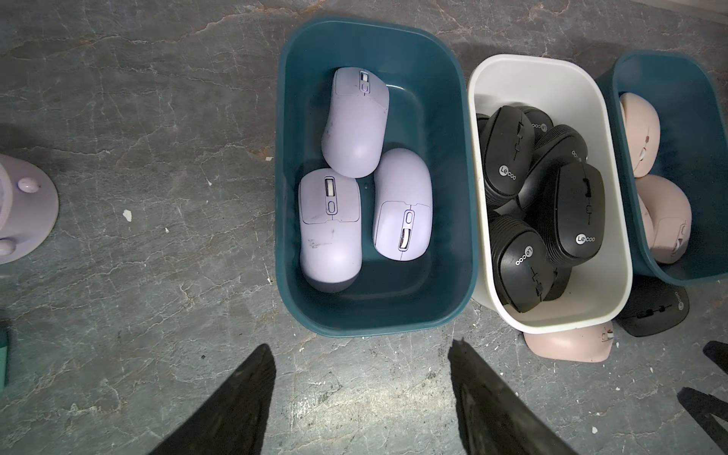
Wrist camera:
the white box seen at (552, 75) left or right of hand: Right.
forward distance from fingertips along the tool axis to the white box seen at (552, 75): 245 millimeters.
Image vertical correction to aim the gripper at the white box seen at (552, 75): Up.
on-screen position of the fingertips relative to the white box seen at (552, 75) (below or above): Below.
